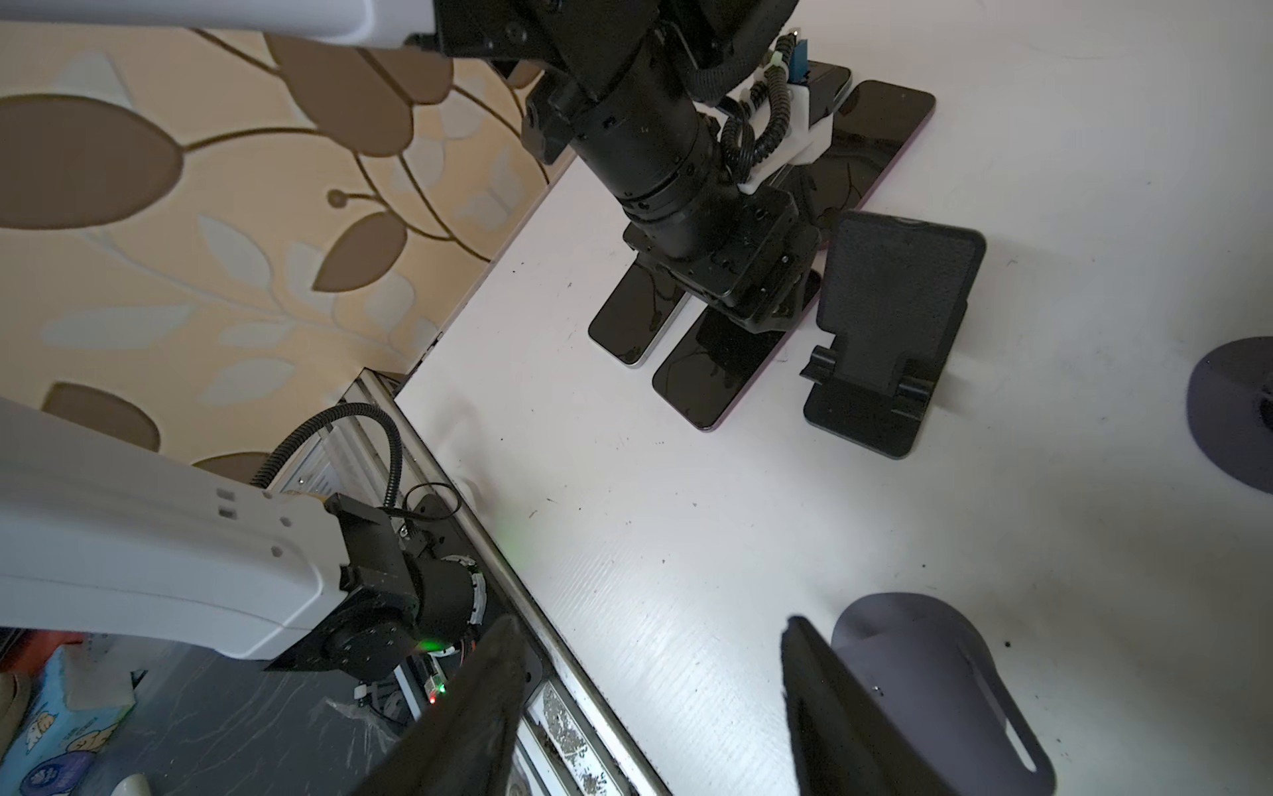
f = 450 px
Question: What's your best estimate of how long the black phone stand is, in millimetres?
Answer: About 136 mm.

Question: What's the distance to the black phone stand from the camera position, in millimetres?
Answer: About 223 mm.

